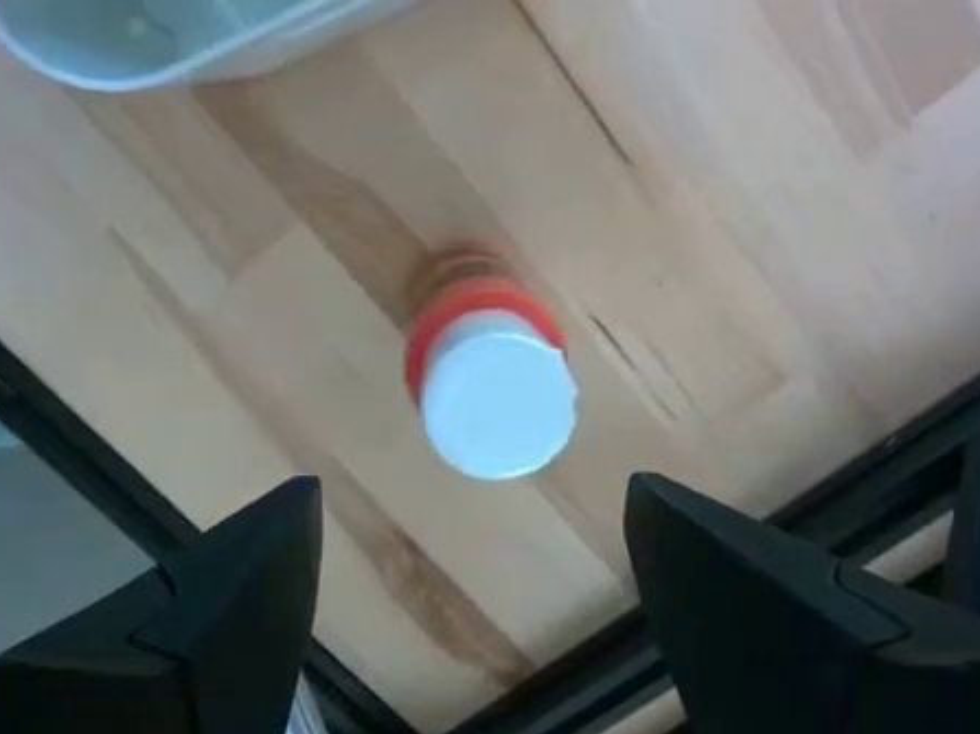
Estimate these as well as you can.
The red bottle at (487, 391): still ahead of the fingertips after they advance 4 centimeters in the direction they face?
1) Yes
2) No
2
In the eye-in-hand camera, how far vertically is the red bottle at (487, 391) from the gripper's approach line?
1.3 centimeters up
